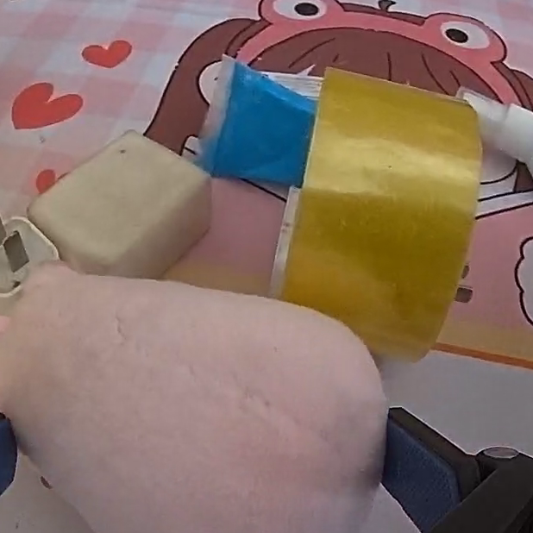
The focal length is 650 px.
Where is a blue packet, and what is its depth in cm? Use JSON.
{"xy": [260, 131], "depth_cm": 23.9}
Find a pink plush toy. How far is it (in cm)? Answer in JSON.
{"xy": [196, 429], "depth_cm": 11.7}
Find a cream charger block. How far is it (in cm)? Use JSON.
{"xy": [122, 217], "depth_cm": 21.0}
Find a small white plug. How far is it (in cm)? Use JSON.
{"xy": [6, 260], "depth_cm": 19.9}
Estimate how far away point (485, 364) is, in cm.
20.7
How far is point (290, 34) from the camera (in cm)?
31.9
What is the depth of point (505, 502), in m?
0.079
